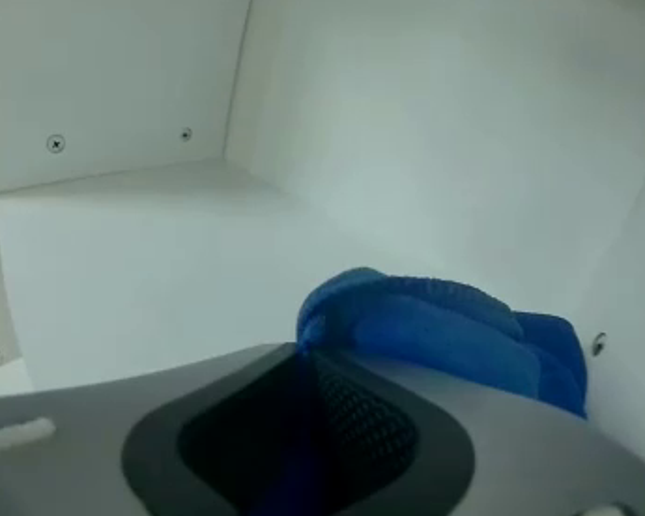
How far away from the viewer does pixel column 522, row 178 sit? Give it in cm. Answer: Roughly 17.3 centimetres
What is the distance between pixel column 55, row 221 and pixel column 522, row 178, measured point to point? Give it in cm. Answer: Roughly 33.7 centimetres
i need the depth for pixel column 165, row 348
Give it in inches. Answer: Roughly 4.9 inches
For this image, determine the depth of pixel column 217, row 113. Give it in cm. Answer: Roughly 27.9 centimetres
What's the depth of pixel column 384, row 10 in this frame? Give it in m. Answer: Roughly 0.174 metres
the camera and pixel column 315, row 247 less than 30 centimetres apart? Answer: Yes
